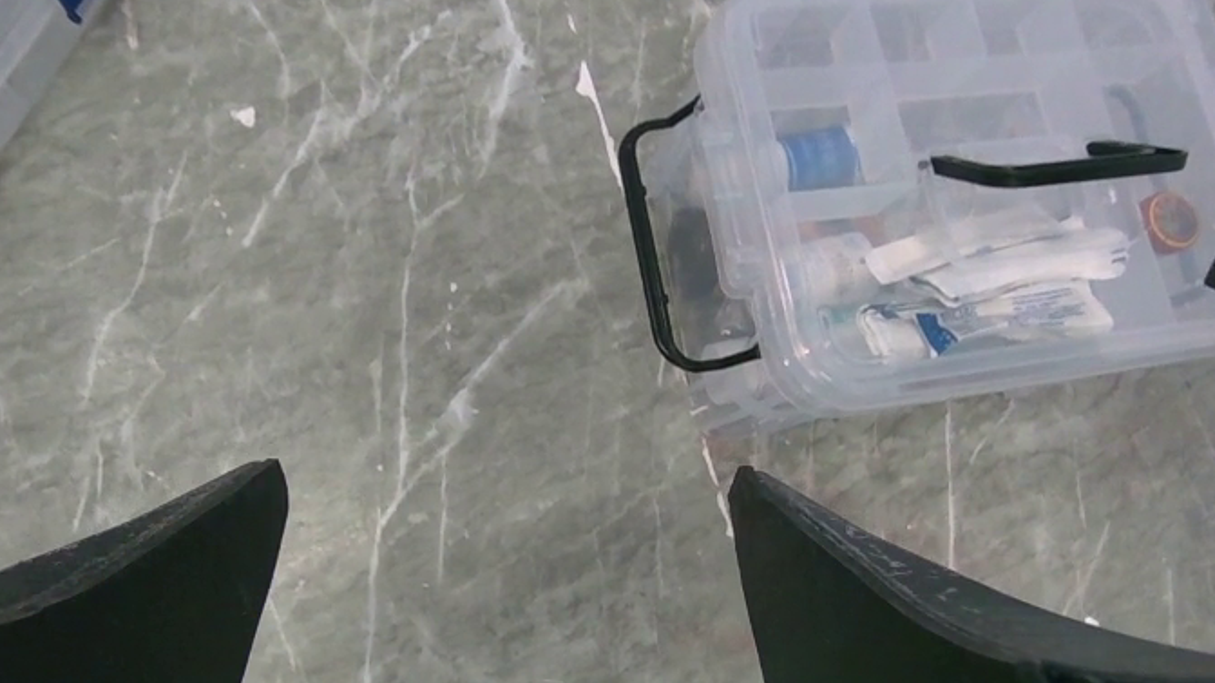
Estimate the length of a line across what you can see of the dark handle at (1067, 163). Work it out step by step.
Actual span: about 8.0 cm
Edge pixels: (943, 175), (1187, 153)
Apparent span = sqrt((1187 - 943)^2 + (175 - 153)^2) = 245 px
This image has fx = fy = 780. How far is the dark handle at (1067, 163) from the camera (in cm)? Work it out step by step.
Depth = focal length * actual span / apparent span = 780 * 8.0 / 245 = 25.5 cm
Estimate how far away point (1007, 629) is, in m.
0.075
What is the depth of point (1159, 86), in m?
0.317
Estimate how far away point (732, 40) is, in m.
0.287
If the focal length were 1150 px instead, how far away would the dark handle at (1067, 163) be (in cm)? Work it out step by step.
Depth = focal length * actual span / apparent span = 1150 * 8.0 / 245 = 37.6 cm
